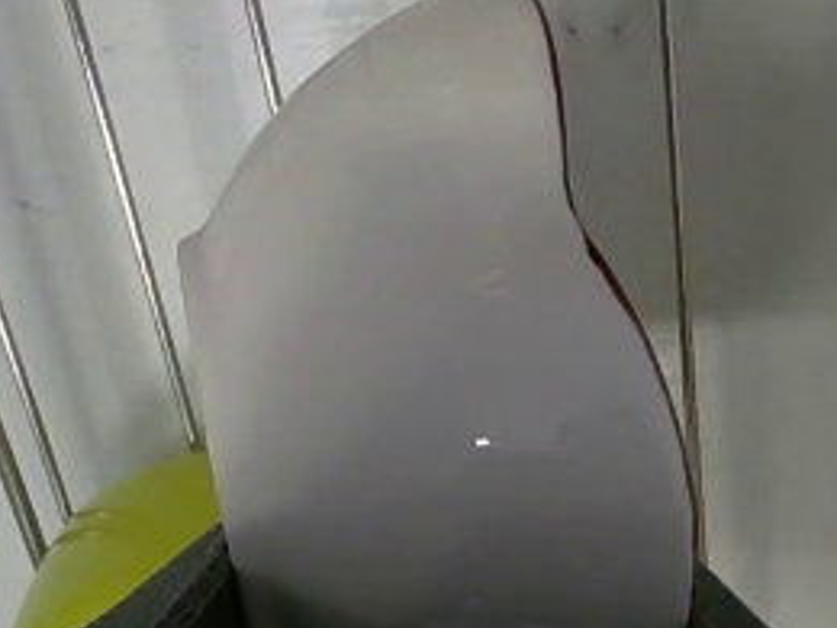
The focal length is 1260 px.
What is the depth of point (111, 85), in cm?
22.7
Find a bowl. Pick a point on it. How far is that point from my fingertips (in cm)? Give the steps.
Where the fingertips would meet: at (460, 561), depth ~ 14.9 cm
Bowl: at (445, 452), depth ~ 11.9 cm
Ahead = object depth - fingertip depth = 11.9 - 14.9 = -3.0 cm
Right of the fingertips ~ 0.0 cm
Down from the fingertips ~ -1.4 cm
Straight-line distance = sqrt(ahead**2 + right**2 + down**2) = sqrt((-3.0)**2 + 0.0**2 + (-1.4)**2) = 3.3 cm
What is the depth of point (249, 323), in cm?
12.3
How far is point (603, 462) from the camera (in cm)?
11.7
